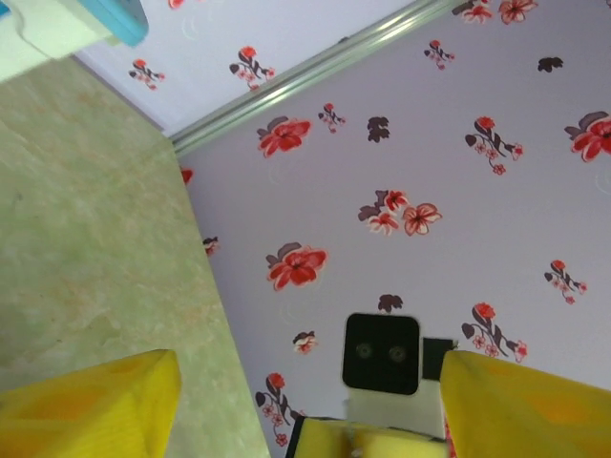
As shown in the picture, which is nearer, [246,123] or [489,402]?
[489,402]

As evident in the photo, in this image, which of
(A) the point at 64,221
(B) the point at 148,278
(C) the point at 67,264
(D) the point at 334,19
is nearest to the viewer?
(C) the point at 67,264

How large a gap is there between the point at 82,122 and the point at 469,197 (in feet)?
2.03

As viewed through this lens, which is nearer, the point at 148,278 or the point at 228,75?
the point at 148,278

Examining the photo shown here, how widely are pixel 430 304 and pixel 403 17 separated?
1.857 ft

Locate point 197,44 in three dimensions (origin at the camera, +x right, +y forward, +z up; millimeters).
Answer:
(-187, 644, 319)

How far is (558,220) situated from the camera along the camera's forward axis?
61.6 cm

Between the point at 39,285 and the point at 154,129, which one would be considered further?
the point at 154,129

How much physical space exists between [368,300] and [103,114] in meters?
0.52

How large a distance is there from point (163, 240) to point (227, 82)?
0.37 meters

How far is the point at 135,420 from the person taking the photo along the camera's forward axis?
0.07m

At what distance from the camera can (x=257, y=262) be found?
0.73 m

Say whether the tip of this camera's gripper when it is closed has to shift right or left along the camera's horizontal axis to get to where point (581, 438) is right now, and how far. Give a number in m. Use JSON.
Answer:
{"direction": "right", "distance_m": 0.042}

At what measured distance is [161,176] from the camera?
66.3cm

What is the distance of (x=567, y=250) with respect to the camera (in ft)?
1.97

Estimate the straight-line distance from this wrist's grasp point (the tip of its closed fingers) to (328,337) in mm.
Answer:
587

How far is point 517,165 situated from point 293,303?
0.47m

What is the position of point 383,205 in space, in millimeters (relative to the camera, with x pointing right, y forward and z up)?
(144, 696, 43)

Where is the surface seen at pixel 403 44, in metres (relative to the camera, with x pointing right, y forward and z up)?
(0.201, 0.765, 0.379)

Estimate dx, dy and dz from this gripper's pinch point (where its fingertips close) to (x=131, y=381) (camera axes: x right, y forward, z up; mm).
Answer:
(-36, -21, -1)

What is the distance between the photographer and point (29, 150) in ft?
1.26

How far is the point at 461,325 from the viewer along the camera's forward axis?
2.010ft

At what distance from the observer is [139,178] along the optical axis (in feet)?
1.90

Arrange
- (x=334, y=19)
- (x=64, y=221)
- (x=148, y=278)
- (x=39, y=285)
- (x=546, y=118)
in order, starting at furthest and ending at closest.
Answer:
(x=334, y=19) → (x=546, y=118) → (x=148, y=278) → (x=64, y=221) → (x=39, y=285)

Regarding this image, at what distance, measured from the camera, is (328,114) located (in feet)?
2.53

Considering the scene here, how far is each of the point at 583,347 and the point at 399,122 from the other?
1.589 ft

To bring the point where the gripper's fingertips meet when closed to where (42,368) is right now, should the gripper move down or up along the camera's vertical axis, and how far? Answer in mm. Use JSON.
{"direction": "down", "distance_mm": 79}
